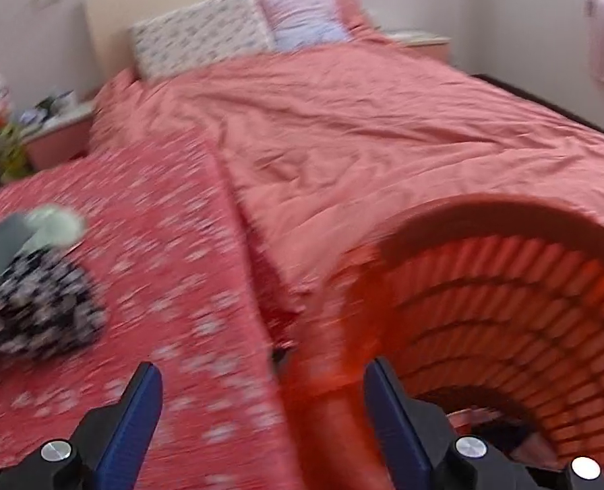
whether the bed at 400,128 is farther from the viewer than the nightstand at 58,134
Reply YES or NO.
NO

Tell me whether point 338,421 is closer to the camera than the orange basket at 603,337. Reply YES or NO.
YES

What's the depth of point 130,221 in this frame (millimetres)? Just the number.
319

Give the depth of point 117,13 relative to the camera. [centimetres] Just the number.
171.5

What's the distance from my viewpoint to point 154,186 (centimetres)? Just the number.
36.3

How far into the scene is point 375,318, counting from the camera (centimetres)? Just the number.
27.0

